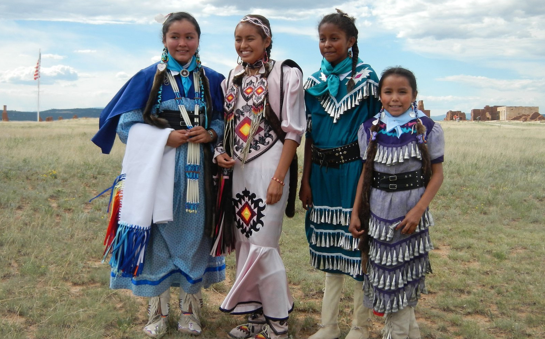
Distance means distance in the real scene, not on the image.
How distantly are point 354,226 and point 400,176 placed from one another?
0.44m

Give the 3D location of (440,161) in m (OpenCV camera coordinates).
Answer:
(1.05, -0.05, 3.12)

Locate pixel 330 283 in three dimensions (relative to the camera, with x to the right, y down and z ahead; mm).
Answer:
(419, 830, 3629)

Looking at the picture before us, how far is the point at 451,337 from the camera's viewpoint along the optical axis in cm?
374

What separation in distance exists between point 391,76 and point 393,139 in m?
0.40

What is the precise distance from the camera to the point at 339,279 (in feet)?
11.9

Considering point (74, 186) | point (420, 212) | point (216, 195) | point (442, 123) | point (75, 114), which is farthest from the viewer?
point (75, 114)

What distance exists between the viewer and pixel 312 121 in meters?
3.54

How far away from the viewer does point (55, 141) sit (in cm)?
1551

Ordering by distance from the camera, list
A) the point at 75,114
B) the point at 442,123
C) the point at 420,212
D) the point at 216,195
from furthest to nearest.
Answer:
the point at 75,114 → the point at 442,123 → the point at 216,195 → the point at 420,212

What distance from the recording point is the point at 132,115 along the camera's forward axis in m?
3.52

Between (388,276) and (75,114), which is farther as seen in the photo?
(75,114)

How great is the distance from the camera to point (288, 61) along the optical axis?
3.51m

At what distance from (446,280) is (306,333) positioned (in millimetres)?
1992

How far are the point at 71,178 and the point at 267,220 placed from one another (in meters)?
6.62

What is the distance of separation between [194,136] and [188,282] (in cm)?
106

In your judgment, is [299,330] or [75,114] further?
[75,114]

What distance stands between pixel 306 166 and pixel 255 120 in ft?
1.70

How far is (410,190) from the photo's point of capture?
10.2ft

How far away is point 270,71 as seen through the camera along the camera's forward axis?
345 cm

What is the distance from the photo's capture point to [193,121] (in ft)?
11.6

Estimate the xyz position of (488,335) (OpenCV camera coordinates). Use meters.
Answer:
(1.64, 1.26, 3.79)
